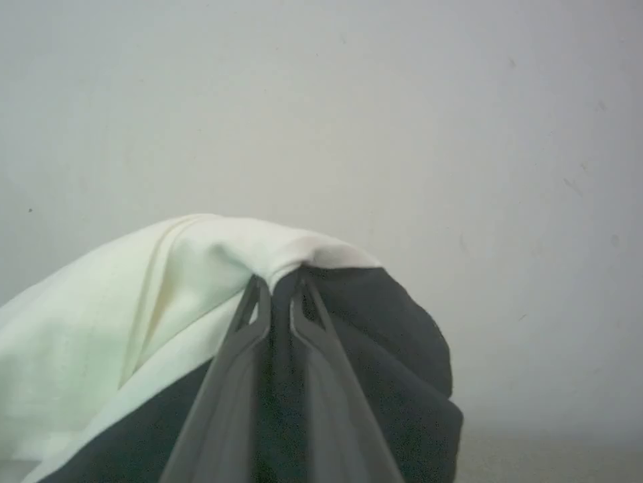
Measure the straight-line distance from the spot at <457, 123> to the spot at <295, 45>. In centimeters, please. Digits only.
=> 21.6
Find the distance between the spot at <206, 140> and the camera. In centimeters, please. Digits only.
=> 43.1
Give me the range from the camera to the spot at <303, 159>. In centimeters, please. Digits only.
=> 43.4
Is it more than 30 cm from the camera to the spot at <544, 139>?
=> Yes.
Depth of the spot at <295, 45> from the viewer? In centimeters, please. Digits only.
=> 38.8
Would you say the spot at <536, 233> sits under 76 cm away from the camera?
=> Yes.
